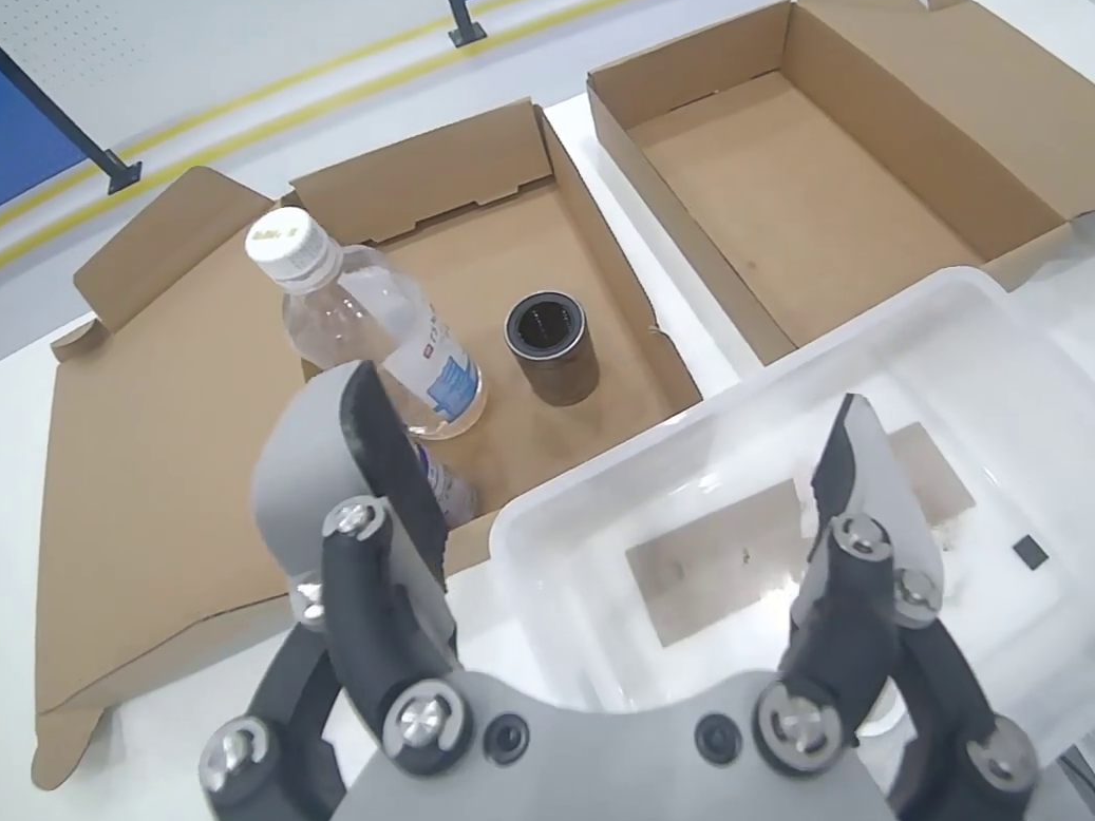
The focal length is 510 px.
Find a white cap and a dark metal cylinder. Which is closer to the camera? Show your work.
White cap: at (286, 242), depth ≈ 20.5 cm
Dark metal cylinder: at (549, 314), depth ≈ 32.7 cm
Comparison: 20.5 < 32.7
Closer to the camera: white cap
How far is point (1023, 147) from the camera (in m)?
0.36
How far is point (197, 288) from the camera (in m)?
0.39
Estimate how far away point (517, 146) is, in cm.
42.9
